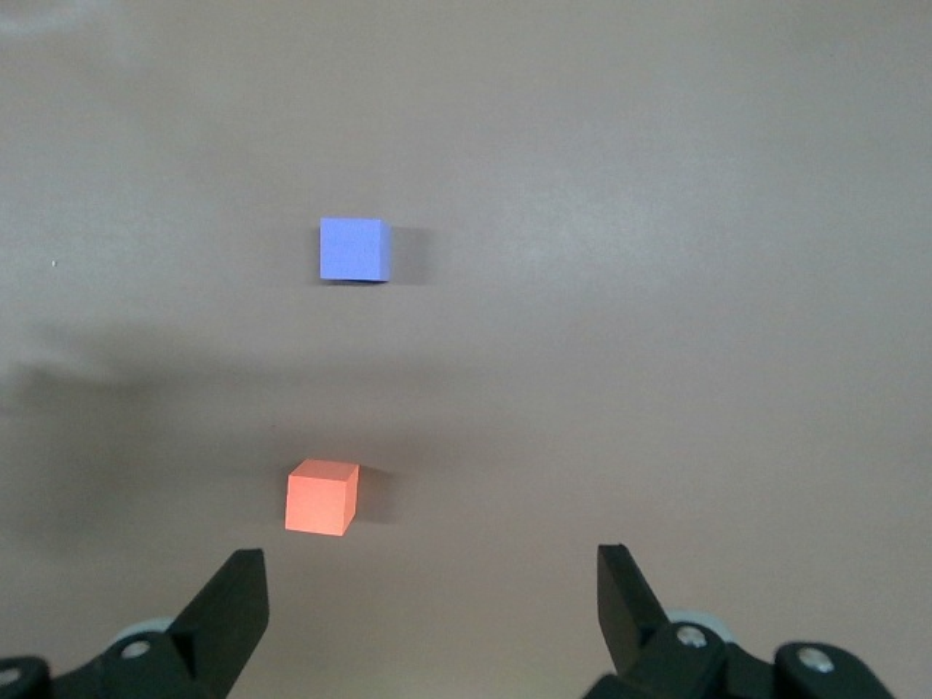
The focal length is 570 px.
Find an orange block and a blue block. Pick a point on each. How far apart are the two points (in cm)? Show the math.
Orange block: pixel (322, 487), depth ≈ 58.5 cm
Blue block: pixel (354, 243), depth ≈ 55.0 cm
Gap in the image plane ≈ 24.9 cm
Depth gap = 58.5 - 55.0 = 3.5 cm
Distance = √(gap in the image plane² + depth gap²) = √(24.9² + 3.5²) = 25.1 cm
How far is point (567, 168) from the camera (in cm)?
59.1
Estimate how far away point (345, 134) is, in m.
0.597
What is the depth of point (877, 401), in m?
0.605
